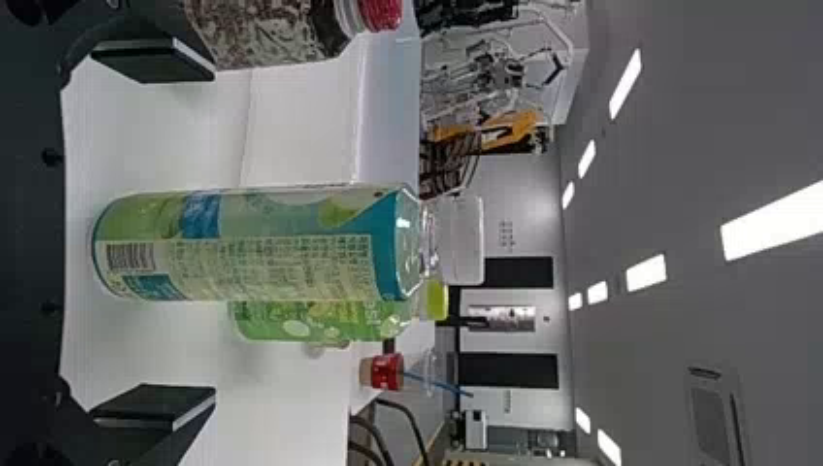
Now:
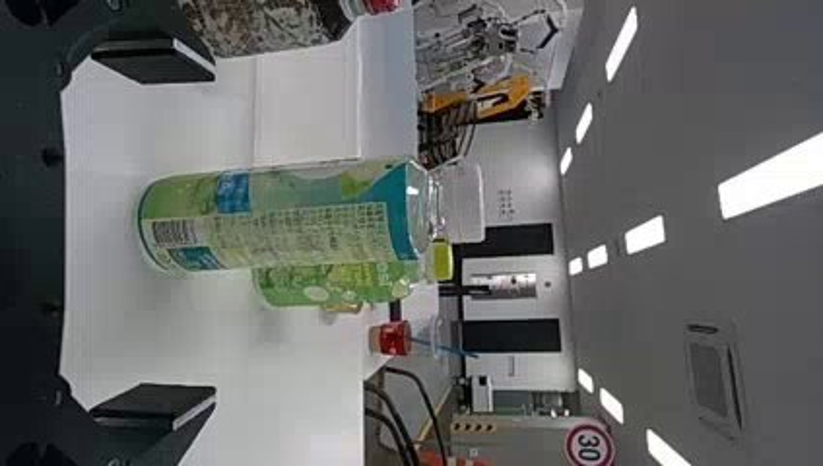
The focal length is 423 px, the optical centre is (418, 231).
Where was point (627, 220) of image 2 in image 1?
[628, 257]
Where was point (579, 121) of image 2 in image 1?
[582, 157]
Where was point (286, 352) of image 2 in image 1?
[261, 390]
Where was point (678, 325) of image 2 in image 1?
[678, 368]
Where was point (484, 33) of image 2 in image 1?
[491, 68]
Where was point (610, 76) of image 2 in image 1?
[613, 115]
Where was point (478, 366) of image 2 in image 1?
[472, 402]
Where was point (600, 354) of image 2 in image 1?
[599, 395]
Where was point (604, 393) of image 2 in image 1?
[602, 434]
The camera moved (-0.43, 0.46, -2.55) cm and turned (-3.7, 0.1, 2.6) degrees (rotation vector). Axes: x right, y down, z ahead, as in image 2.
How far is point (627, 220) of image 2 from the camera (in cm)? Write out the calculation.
Same point in image 1: (628, 257)
Lens distortion: small
With the camera's turn undone = (628, 257) rotated by (3.7, -0.1, -2.6) degrees = (627, 220)
Parallax in x = 627 − 627 = 0 px, too small to triangulate
Depth ≈ 535.2 cm
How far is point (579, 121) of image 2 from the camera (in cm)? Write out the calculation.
Same point in image 1: (582, 157)
Lens distortion: small
With the camera's turn undone = (582, 157) rotated by (3.7, -0.1, -2.6) degrees = (579, 121)
Parallax in x = 579 − 579 = 0 px, too small to triangulate
Depth ≈ 748.3 cm
